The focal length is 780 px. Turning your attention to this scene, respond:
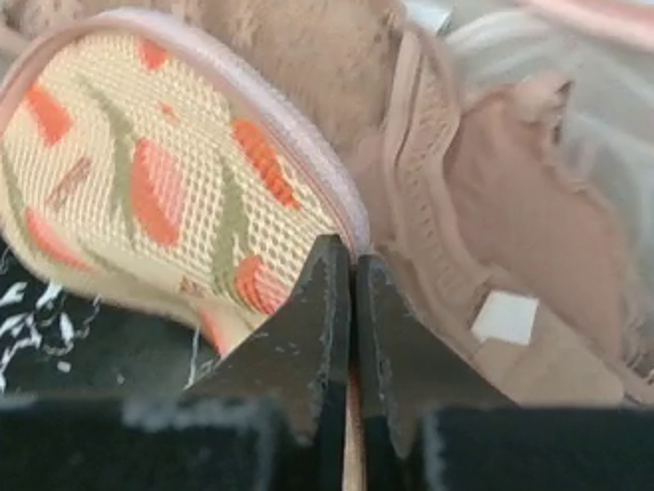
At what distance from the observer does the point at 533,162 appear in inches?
9.08

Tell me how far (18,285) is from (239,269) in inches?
9.48

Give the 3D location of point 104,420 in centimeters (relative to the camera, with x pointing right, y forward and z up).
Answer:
(-1.0, 3.5, -0.8)

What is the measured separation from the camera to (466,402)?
0.263 ft

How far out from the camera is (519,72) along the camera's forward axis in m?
0.237

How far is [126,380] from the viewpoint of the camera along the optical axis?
13.35 inches

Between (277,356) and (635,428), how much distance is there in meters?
0.064

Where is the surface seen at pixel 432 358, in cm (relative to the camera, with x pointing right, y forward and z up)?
(1.3, 9.3, -1.3)

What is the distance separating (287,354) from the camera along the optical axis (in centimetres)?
9.6

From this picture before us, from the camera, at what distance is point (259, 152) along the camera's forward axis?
0.473 ft

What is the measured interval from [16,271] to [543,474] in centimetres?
36.3

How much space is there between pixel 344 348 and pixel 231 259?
60 mm

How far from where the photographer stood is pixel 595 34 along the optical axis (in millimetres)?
226

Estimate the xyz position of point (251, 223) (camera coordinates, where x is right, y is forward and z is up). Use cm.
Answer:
(-1.4, 15.1, 0.4)

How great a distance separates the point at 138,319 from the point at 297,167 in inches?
8.85

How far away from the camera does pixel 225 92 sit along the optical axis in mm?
146

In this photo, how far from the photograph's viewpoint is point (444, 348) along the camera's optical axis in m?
0.096
